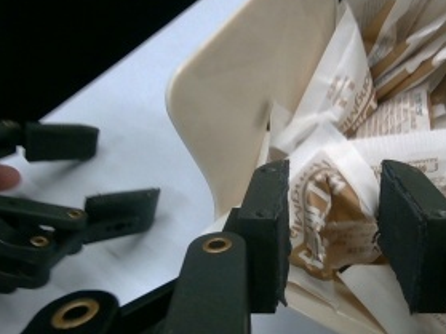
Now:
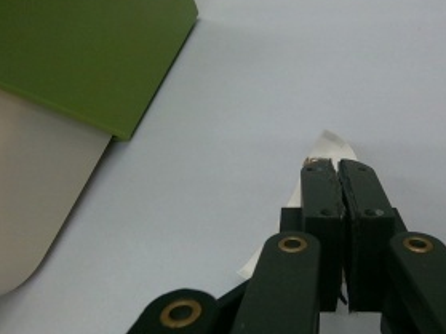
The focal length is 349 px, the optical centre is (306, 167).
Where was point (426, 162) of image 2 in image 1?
out of view
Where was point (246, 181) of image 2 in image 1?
out of view
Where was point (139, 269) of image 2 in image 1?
out of view
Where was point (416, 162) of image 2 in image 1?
out of view
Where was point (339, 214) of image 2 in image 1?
on the gripper
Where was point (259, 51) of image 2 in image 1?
out of view
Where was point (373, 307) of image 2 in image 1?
on the gripper
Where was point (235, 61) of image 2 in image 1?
out of view
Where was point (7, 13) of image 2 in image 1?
out of view
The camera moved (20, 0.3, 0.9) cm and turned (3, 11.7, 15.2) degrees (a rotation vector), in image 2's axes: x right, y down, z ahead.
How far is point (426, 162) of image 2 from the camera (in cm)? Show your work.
Same point in image 1: out of view, so can't triangulate
Depth by eye ≈ 14.4 cm
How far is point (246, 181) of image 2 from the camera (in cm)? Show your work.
Same point in image 1: out of view, so can't triangulate
Depth by eye ≈ 15.3 cm
